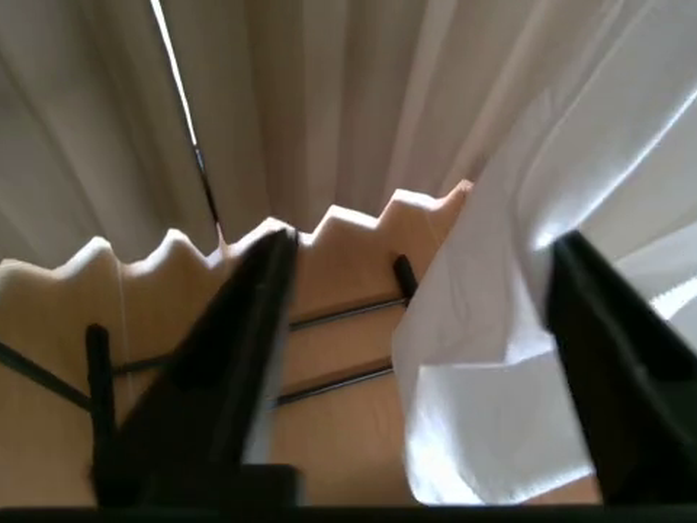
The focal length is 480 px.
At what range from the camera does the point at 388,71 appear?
842 millimetres

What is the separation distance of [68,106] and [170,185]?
250mm

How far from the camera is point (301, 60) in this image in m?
0.780

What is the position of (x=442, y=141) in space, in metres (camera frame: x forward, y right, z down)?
(1.066, 0.215, -0.274)

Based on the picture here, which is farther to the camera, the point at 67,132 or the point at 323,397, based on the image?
the point at 323,397

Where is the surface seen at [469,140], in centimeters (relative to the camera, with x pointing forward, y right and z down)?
(108.8, 28.5, -28.4)

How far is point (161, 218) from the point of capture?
106.0 centimetres

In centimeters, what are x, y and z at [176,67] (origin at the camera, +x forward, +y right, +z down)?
(74.1, -26.3, -29.9)

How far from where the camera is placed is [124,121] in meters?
0.805

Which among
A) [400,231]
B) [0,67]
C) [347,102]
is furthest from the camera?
[400,231]

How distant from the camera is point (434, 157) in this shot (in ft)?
3.649

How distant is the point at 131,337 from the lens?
1.112 metres

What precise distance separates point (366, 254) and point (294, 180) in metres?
0.314

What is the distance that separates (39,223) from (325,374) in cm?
66.8

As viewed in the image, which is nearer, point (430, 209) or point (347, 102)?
point (347, 102)

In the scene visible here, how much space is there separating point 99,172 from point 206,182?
19.8 cm

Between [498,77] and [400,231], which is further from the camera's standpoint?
[400,231]

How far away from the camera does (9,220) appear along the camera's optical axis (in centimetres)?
91.5

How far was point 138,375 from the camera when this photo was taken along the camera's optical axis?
42.04 inches

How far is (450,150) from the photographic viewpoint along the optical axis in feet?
3.620

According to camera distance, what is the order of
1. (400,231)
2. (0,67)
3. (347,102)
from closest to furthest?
(0,67)
(347,102)
(400,231)

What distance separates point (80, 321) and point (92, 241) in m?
0.195

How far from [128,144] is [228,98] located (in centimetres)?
19.9
